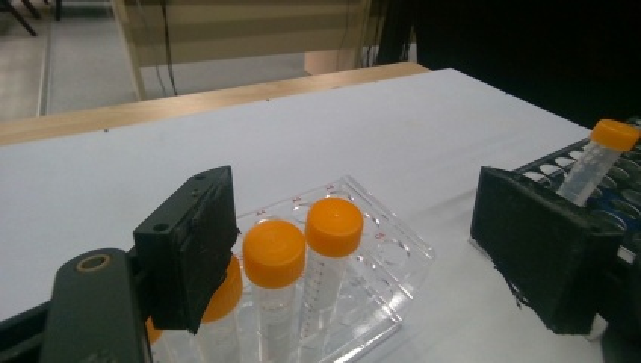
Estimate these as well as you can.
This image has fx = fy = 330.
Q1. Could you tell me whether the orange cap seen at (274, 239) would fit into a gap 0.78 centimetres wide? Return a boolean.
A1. false

